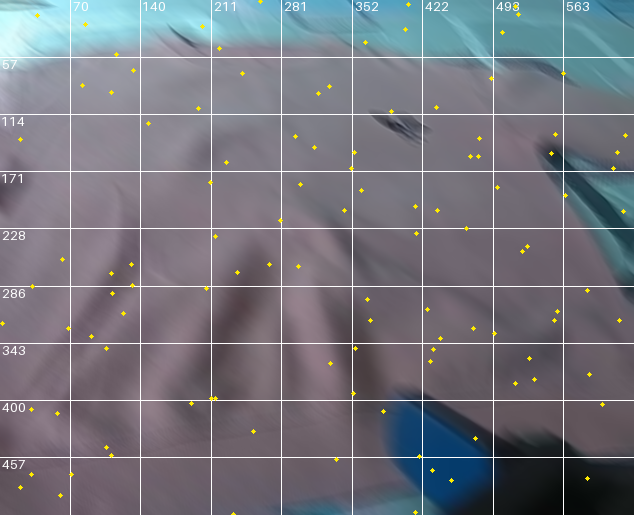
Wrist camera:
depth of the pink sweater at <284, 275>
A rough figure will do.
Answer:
About 45cm.
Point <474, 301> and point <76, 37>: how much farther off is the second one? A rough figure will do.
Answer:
About 25cm.
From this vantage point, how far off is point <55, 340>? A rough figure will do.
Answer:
About 38cm.
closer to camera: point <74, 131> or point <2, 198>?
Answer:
Point <2, 198>.
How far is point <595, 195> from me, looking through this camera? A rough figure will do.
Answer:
About 60cm.
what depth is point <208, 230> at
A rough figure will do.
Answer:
About 48cm.
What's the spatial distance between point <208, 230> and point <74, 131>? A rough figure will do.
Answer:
About 18cm.
